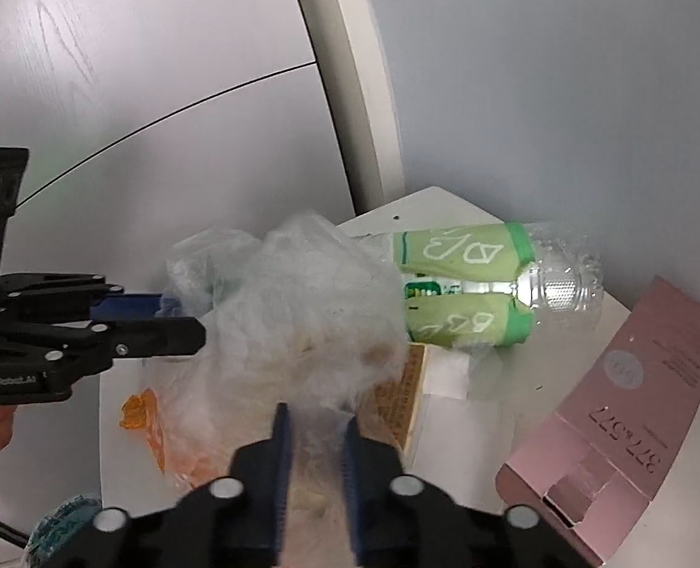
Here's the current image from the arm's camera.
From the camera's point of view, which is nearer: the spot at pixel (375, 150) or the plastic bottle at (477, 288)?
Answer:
The plastic bottle at (477, 288) is in front.
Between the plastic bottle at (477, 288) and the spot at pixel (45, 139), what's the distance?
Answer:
~41.7 centimeters
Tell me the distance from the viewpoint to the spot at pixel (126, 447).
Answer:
Maybe 18.9 centimeters.
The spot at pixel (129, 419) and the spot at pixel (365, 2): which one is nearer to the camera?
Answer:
Looks like the spot at pixel (129, 419).
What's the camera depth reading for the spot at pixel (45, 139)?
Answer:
About 27.8 centimeters.
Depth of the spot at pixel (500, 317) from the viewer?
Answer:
17.0 centimeters or so.
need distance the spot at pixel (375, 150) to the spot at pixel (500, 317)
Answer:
Approximately 29.0 centimeters.
